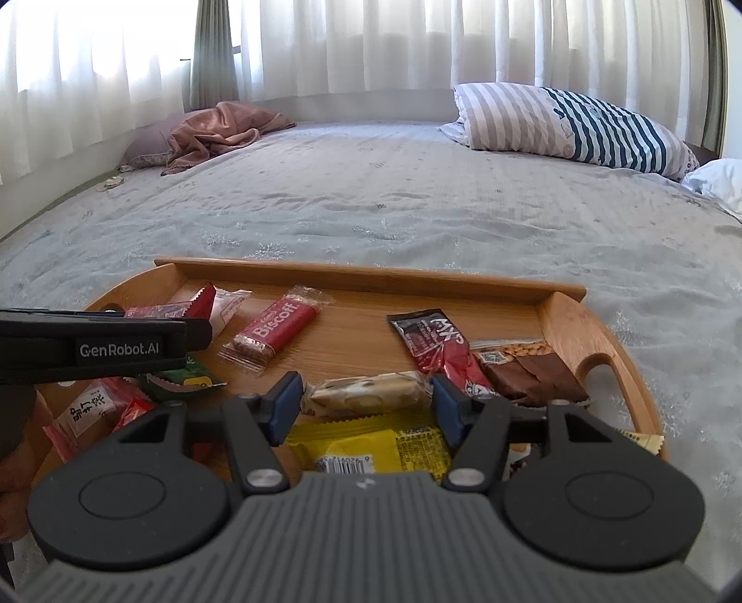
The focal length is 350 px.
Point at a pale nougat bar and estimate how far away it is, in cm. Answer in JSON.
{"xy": [369, 388], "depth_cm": 15.8}
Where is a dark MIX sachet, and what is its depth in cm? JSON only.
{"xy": [434, 343], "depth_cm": 19.7}
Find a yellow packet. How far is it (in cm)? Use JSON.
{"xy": [371, 448], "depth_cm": 13.3}
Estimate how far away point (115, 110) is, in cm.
82.6
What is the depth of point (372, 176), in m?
0.577
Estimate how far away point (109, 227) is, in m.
0.453
